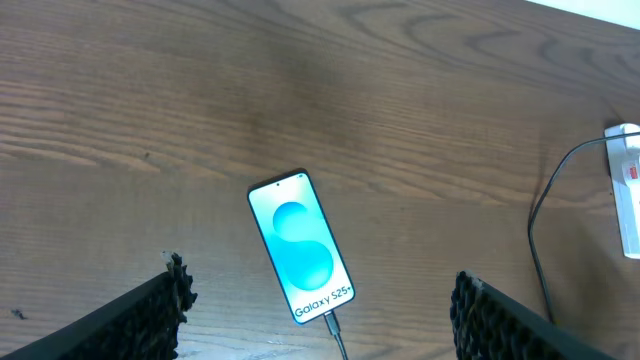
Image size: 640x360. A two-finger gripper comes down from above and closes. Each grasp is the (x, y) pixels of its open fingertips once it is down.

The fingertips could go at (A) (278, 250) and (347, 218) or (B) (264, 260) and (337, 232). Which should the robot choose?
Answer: B

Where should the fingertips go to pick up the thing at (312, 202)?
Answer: [[265, 261], [337, 230]]

